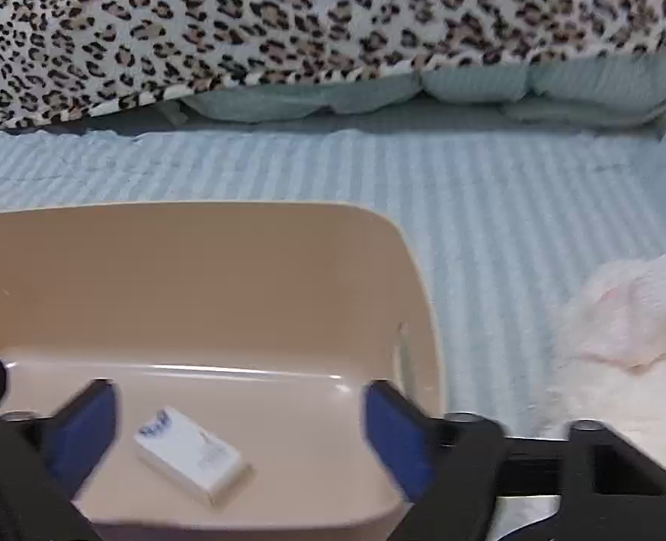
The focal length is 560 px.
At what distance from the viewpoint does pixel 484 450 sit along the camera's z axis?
86mm

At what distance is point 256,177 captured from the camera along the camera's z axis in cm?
57.4

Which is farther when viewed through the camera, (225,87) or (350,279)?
(225,87)

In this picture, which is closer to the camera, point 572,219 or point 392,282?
point 392,282

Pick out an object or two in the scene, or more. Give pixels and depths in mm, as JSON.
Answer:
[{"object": "white box", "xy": [190, 453], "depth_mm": 289}, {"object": "striped bedsheet", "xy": [520, 198], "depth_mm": 529}]

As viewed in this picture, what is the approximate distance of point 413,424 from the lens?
104 millimetres

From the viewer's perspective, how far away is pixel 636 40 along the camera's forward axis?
0.56 metres

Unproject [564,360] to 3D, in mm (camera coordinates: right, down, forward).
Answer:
(119, 45, 271)

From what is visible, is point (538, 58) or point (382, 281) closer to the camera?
point (382, 281)

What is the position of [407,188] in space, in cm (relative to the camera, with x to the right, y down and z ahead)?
(7.3, -7.9, 55.1)

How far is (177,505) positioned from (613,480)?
24.6cm

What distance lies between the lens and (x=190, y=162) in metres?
0.60

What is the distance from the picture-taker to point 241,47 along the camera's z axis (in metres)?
0.61

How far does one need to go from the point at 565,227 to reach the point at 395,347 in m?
0.28

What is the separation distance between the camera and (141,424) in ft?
1.03

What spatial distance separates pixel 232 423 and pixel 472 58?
1.595 feet

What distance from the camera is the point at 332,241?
0.32 m

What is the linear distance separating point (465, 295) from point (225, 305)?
181 mm
